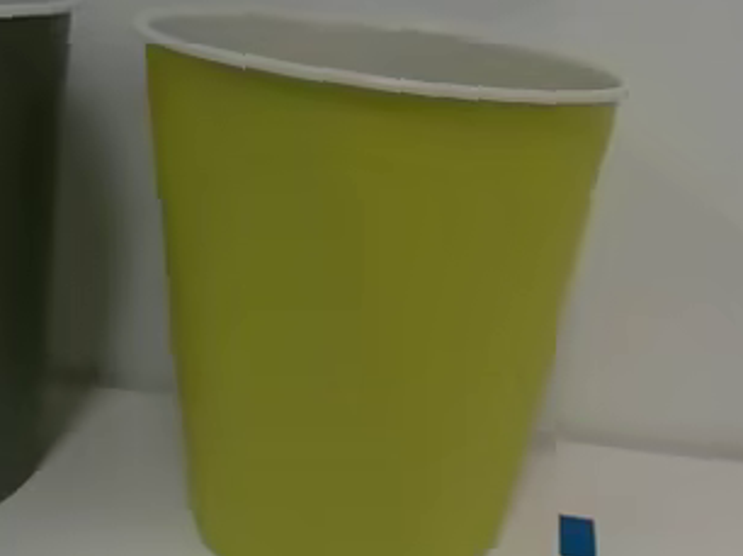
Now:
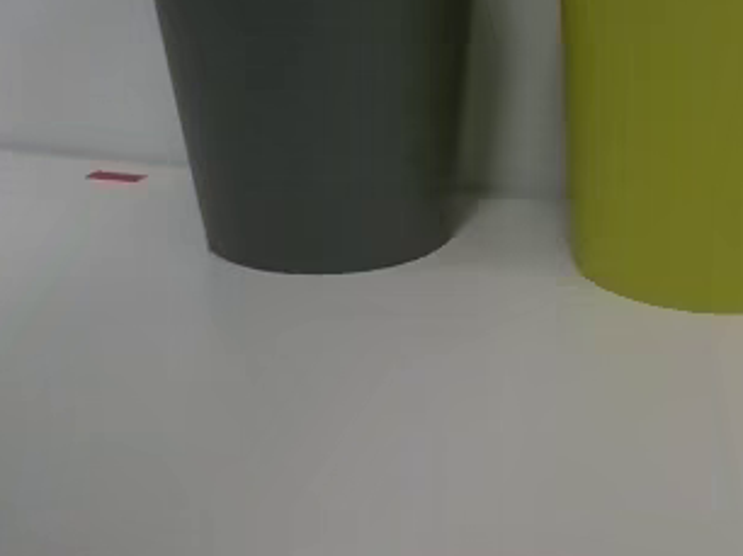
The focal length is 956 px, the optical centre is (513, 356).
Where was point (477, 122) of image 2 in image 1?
[88, 305]
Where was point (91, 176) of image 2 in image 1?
out of view
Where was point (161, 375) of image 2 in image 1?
out of view
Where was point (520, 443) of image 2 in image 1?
out of view
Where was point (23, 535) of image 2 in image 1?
out of view
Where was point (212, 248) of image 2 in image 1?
out of view
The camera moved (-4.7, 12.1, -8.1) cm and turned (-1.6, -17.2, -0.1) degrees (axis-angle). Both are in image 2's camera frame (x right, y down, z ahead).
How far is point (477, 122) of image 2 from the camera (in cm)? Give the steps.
Match in image 1: (88, 305)
Lens distortion: small
Corrected for the turn = (88, 305) rotated by (1.6, 17.2, 0.1) degrees = (399, 283)
Shift in y = 283 - 122 = 161 px
Pixels from centre = 283 - 356 = -73 px
Depth = (focal length * move down - pixels from centre * move ahead) / shift = (956 * 12.1 - (-73) * (-8.1)) / 161 = (11567.6 - 591.3) / 161 = 10976.3 / 161 = 68.2 cm
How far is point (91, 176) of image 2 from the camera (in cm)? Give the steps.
Match in image 1: out of view, so can't triangulate
Depth ≈ 72.6 cm
